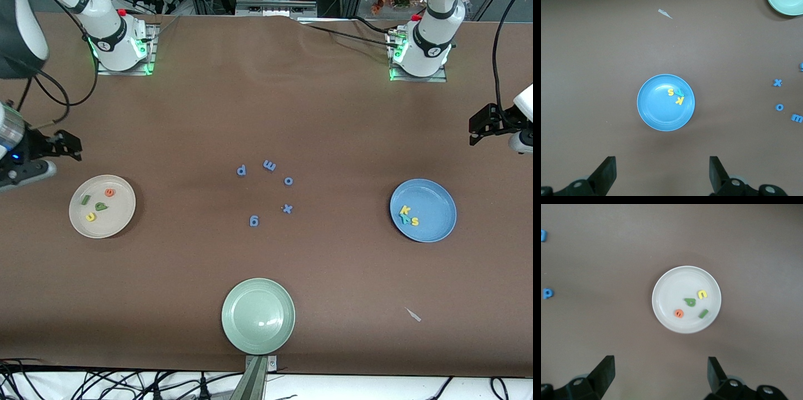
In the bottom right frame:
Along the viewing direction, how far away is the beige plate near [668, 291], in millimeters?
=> Depth: 468 mm.
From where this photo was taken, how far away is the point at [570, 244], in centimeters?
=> Close to 45.2 cm.
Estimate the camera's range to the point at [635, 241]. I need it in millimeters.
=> The point at [635, 241] sits about 444 mm away.
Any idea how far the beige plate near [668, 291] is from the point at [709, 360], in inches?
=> I get 13.5 in.
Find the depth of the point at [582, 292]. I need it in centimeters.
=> The point at [582, 292] sits about 48.5 cm away.
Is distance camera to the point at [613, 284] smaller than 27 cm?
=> nope
